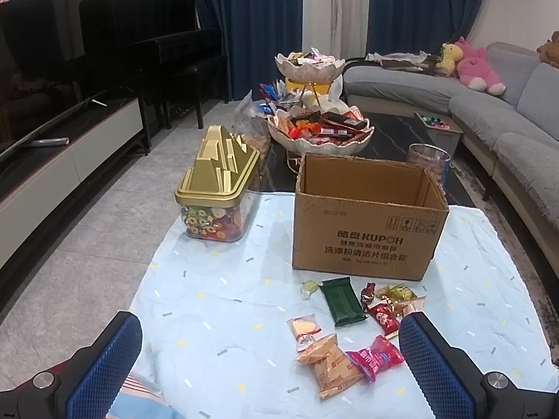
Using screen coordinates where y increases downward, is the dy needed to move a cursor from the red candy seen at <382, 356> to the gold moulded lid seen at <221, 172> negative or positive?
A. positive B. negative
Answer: B
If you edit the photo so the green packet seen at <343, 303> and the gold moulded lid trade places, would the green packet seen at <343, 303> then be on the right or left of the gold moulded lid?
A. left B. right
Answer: A
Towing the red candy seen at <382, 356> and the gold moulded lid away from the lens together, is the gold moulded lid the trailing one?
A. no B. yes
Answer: A
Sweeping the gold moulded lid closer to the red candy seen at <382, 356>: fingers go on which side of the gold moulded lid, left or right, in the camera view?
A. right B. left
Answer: B
